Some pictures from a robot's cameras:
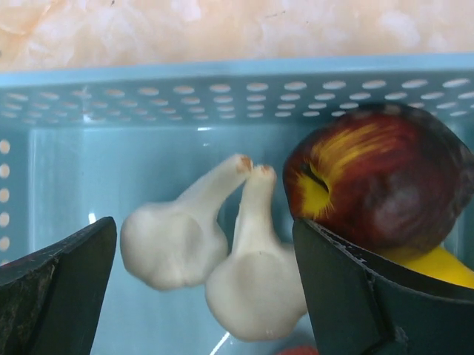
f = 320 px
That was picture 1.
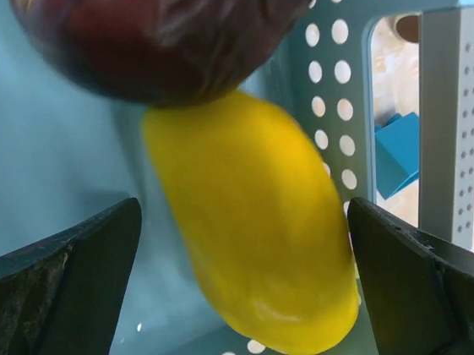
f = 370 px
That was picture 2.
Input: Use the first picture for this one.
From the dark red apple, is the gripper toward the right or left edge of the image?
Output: left
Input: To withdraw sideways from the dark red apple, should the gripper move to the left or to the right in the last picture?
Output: right
